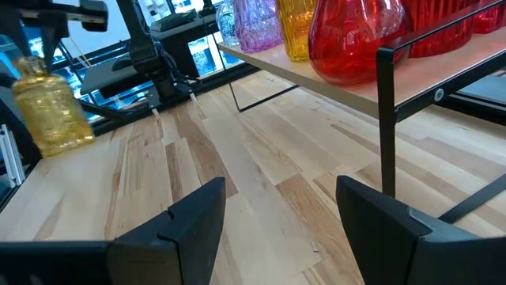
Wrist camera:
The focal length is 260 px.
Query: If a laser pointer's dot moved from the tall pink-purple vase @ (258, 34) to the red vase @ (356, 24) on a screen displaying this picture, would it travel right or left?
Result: Right
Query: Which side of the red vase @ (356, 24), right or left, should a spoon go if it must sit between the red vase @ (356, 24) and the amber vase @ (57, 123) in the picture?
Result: Left
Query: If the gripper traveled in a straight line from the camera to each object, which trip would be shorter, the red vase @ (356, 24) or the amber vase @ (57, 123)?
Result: The red vase
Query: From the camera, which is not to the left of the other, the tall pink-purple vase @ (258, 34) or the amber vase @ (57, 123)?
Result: The tall pink-purple vase
